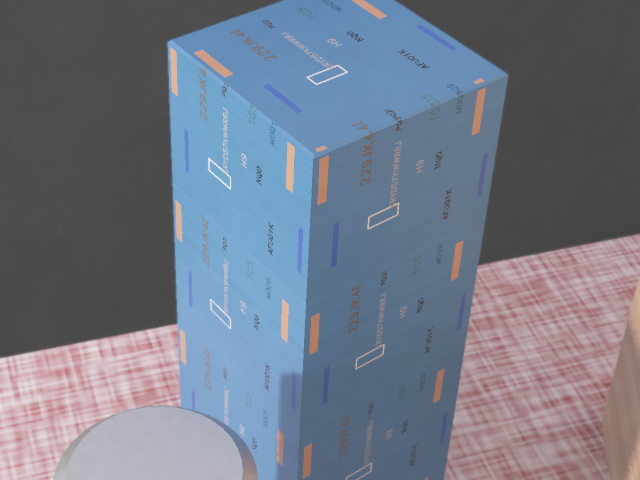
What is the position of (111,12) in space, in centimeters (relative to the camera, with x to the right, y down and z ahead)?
(-13.5, -14.8, 86.1)

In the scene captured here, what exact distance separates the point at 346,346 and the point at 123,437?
0.082 meters

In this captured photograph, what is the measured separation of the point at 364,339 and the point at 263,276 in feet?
0.128

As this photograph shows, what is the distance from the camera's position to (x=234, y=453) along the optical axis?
34.6 centimetres

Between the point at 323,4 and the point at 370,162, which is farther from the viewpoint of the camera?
the point at 323,4

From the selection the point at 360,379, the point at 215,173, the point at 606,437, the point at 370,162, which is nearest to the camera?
the point at 370,162

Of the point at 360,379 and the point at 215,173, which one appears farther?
the point at 360,379

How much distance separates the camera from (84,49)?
0.872m

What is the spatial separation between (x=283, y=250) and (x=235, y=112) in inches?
1.63

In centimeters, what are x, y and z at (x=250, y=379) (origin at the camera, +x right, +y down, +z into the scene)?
(-2.2, 4.5, 42.6)

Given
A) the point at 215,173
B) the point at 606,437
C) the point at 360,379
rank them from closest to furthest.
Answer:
the point at 215,173 < the point at 360,379 < the point at 606,437

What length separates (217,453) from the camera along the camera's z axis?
0.346m

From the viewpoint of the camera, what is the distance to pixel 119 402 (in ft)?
1.767

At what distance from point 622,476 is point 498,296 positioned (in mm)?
123

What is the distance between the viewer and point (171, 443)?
348 mm

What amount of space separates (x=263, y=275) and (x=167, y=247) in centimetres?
61.9

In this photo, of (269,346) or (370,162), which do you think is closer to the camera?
(370,162)

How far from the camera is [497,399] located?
1.800 feet

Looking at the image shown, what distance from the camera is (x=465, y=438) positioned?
53.2cm

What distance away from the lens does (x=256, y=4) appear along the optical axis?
35.13 inches

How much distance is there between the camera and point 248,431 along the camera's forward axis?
443 mm

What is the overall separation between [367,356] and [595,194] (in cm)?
74.2

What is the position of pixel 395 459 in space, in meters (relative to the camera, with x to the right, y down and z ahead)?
(0.026, 0.076, 0.461)
